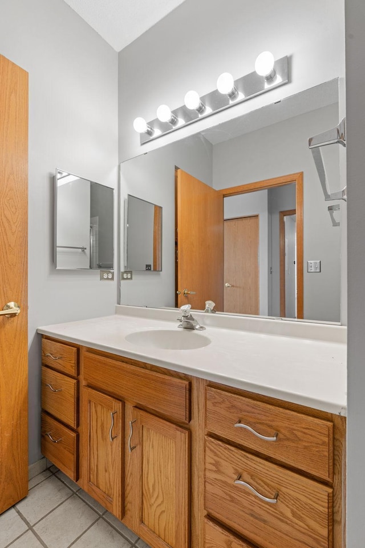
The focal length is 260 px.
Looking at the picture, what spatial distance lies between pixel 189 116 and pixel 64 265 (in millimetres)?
1145

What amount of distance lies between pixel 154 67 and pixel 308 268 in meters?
1.60

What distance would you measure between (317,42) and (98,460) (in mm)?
2043

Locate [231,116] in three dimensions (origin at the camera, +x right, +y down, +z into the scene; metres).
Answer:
(0.26, -0.83, 1.41)

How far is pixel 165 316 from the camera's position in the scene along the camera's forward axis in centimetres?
165

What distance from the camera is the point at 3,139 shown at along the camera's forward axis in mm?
1223

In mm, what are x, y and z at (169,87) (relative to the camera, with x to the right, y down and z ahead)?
(-84, -1162, 1654)

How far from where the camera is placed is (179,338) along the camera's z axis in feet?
4.48

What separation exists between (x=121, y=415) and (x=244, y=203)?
1159mm

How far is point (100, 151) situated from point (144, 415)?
5.40 ft

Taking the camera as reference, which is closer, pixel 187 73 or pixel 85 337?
pixel 85 337

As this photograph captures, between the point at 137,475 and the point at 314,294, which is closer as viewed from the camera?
the point at 137,475

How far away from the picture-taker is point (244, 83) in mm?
1336

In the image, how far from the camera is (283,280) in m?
1.28

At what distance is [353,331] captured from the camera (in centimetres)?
50

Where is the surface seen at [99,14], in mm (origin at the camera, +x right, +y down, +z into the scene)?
(-513, -1606, 1638)

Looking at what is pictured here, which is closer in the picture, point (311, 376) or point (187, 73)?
point (311, 376)

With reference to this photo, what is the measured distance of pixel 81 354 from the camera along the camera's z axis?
1.22 metres

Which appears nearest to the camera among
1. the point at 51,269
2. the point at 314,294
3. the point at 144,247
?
the point at 314,294

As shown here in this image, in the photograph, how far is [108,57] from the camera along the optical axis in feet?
6.09

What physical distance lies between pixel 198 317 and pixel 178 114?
122cm

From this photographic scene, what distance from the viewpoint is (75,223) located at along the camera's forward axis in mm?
1619

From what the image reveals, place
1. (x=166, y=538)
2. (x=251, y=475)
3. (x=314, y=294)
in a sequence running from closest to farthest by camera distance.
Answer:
(x=251, y=475)
(x=166, y=538)
(x=314, y=294)
